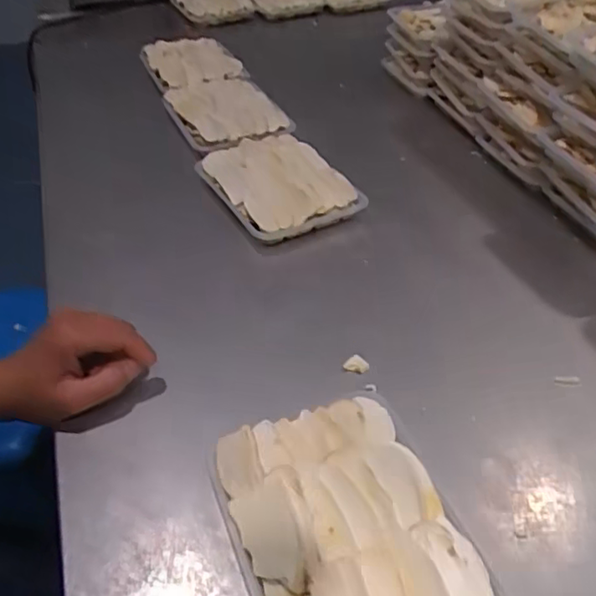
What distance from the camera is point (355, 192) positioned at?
2.174 ft

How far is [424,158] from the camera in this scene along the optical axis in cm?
79.1

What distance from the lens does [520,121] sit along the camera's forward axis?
2.219ft

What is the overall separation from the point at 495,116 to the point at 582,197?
0.541ft

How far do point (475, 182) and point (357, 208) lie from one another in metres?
0.179

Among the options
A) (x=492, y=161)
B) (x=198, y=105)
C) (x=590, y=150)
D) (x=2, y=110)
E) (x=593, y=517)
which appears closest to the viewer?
(x=593, y=517)

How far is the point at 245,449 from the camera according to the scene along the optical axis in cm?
39.6

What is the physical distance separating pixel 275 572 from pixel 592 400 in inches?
10.67

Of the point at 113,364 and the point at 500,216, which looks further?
the point at 500,216

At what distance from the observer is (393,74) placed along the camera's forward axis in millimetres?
975

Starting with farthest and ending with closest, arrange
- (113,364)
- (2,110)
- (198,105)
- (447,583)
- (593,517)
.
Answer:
(2,110) → (198,105) → (113,364) → (593,517) → (447,583)

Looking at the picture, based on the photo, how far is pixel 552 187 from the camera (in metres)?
0.648

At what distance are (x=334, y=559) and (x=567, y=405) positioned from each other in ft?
0.754

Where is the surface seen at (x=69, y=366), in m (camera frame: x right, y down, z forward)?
(-0.170, 0.051, 0.450)

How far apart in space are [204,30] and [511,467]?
38.90 inches

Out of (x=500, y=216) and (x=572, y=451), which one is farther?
(x=500, y=216)

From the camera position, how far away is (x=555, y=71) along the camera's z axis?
2.071 ft

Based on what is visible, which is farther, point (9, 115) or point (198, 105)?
point (9, 115)

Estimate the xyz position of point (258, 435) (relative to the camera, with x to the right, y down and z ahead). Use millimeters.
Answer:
(-27, 94, 411)

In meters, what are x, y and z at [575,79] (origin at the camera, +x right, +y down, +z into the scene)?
(0.265, -0.208, 0.578)

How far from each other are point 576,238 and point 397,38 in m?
0.482

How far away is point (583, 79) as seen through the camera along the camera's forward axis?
0.569 metres

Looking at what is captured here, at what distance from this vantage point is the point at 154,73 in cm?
96.0
